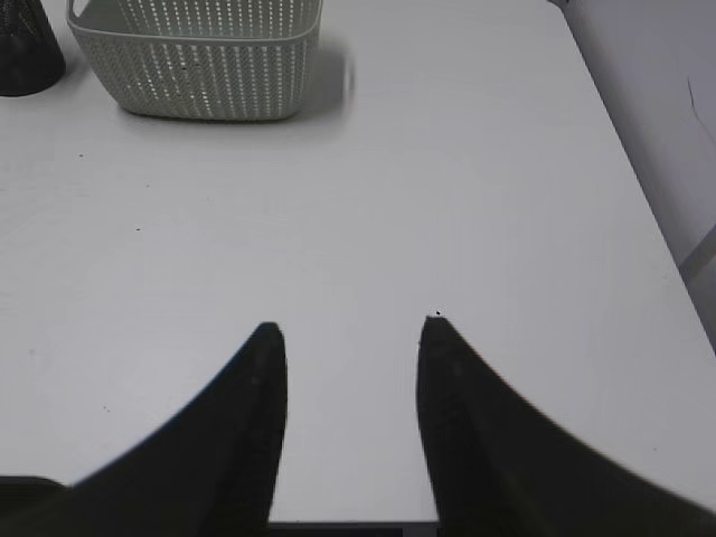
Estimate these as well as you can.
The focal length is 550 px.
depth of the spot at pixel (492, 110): 20.9 in
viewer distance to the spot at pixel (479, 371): 3.7 in
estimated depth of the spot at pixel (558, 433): 3.1 in
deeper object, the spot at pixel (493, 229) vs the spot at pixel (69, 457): The spot at pixel (493, 229)
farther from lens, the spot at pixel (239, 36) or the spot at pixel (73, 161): The spot at pixel (239, 36)
